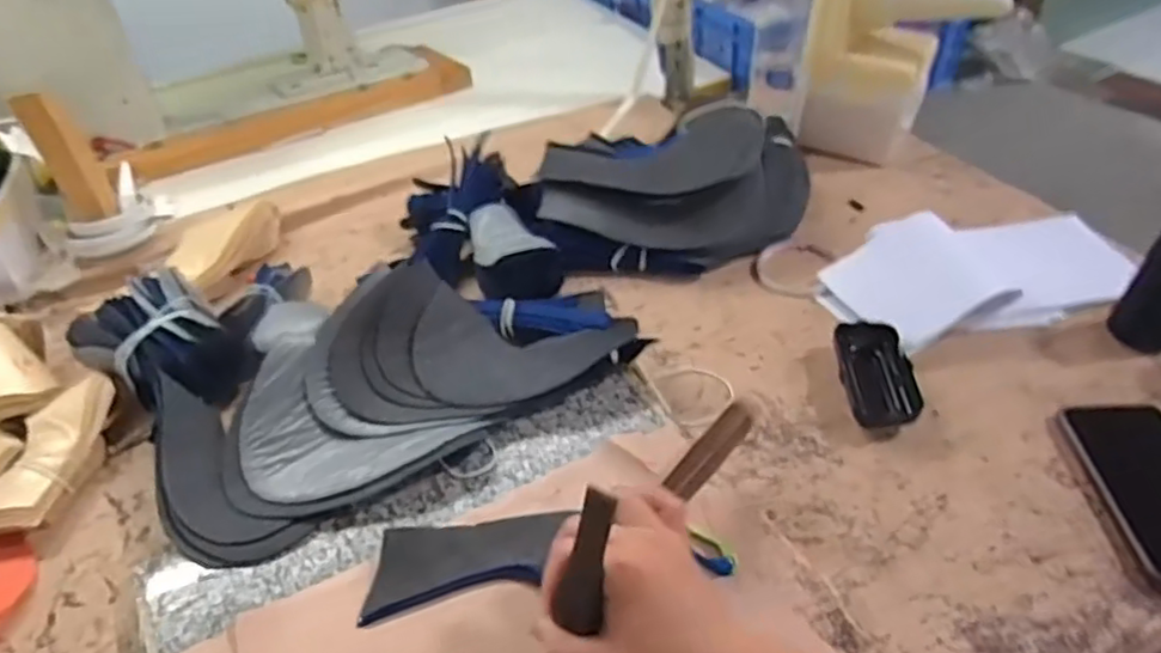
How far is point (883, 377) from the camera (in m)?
0.619
